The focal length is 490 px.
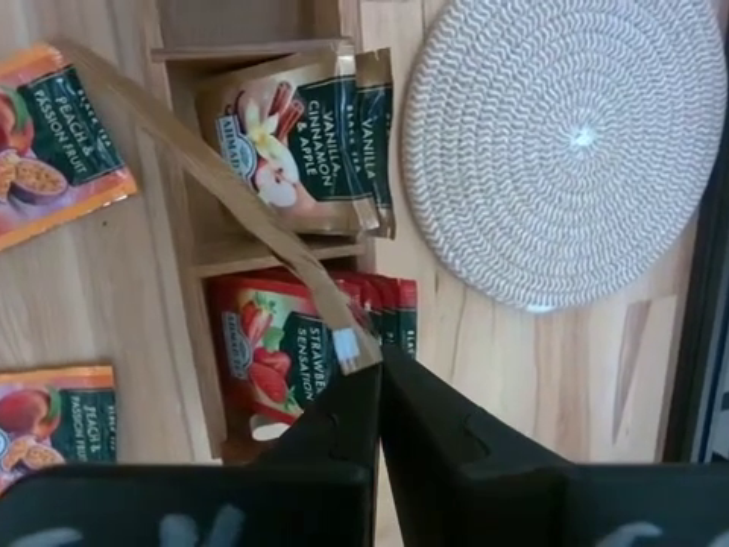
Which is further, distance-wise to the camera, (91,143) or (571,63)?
(571,63)

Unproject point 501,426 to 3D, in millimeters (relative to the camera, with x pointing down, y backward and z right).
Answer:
(21, -70, 19)

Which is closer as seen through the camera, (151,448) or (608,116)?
(151,448)

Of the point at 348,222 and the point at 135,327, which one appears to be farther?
the point at 135,327

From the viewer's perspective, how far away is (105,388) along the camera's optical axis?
0.728ft

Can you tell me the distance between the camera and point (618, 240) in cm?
29.6

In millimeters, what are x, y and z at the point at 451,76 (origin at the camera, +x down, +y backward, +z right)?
(-93, -237, 41)

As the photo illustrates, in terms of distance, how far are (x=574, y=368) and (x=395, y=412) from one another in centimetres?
27.2

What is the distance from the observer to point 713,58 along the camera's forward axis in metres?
0.282

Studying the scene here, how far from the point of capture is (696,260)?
0.328 m

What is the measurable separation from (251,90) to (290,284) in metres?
0.075

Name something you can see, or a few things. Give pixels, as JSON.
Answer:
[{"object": "tan sachet", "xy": [214, 173]}]

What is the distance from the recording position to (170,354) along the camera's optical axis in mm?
233

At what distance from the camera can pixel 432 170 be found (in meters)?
0.246

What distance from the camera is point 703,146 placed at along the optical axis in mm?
297

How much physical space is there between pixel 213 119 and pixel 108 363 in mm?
124

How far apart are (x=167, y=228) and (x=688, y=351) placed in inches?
13.32

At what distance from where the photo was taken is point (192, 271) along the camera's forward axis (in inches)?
7.07
